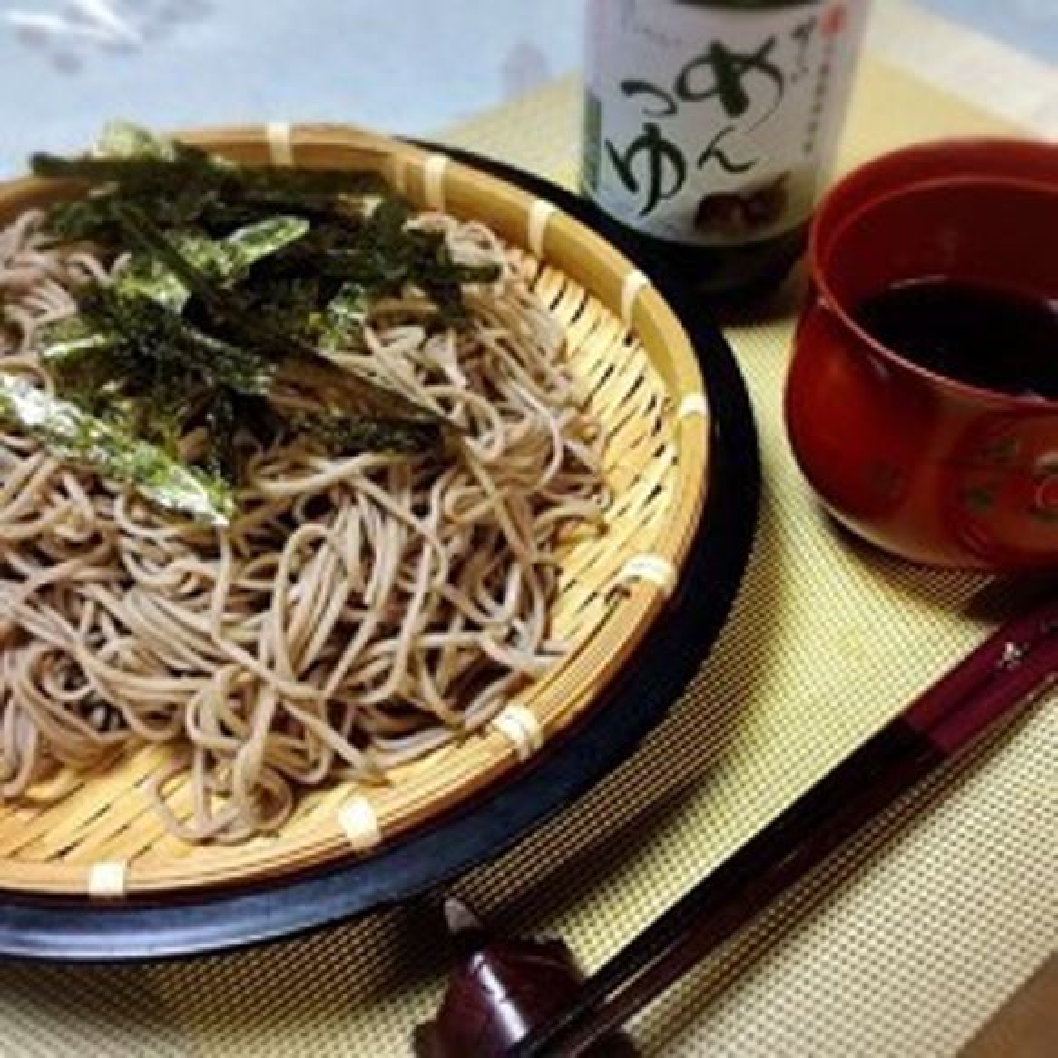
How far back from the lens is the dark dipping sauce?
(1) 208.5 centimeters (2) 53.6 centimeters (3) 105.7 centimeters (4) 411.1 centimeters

(2)

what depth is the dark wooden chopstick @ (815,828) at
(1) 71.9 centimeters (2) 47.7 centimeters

(2)

